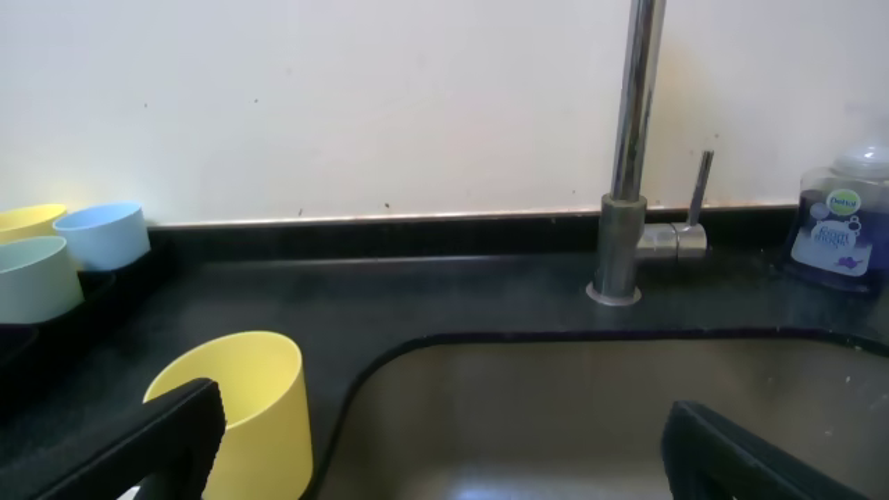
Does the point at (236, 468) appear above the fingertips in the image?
No.
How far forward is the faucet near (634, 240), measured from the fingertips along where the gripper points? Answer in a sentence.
Along where the gripper points, the separation between its tips and the faucet near (634, 240) is 11.0 inches.
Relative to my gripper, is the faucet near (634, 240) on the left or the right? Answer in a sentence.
In this image, the faucet near (634, 240) sits on the gripper's right.
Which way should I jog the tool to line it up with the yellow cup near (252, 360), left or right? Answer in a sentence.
With respect to the fingers, the yellow cup near (252, 360) is located on the left.
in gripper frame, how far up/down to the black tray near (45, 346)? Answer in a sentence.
The up/down offset of the black tray near (45, 346) from the tool axis, in the gripper frame, is 6.1 inches down.
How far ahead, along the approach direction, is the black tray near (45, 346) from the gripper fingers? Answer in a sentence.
In the pointing direction, the distance still to close between the jaws and the black tray near (45, 346) is 7.7 inches.
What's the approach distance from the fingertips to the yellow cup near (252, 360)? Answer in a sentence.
The forward distance from the fingertips along the gripper's axis to the yellow cup near (252, 360) is 5.0 inches.
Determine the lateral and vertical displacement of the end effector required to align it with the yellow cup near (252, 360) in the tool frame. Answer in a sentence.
The in-plane displacement from the gripper axis to the yellow cup near (252, 360) amounts to 4.5 inches left and 4.1 inches down.
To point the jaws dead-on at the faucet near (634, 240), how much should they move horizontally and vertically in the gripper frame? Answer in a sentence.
The in-plane displacement from the gripper axis to the faucet near (634, 240) amounts to 6.2 inches right and 4.0 inches down.
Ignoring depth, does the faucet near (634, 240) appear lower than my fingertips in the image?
No.
